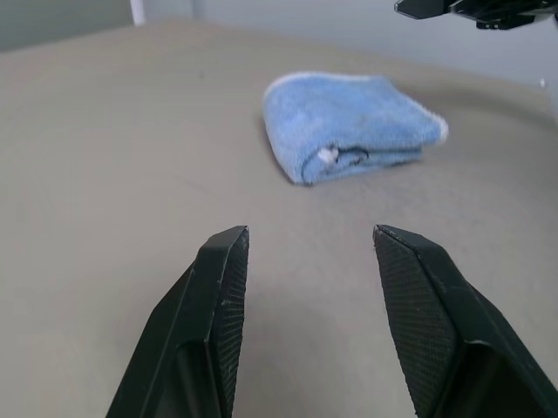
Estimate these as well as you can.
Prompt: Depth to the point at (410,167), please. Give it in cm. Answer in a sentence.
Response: The point at (410,167) has a depth from the camera of 30.9 centimetres.

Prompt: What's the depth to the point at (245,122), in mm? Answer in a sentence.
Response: In camera coordinates, the point at (245,122) has a depth of 361 millimetres.

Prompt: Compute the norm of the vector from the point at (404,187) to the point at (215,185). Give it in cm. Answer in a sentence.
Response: The Euclidean distance from the point at (404,187) to the point at (215,185) measures 15.5 centimetres.

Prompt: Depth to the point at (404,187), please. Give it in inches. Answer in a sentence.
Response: The distance from the camera to the point at (404,187) is 11.2 inches.

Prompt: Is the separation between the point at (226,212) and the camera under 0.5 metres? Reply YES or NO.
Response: YES

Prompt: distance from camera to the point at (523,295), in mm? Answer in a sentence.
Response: The distance from the camera to the point at (523,295) is 206 millimetres.

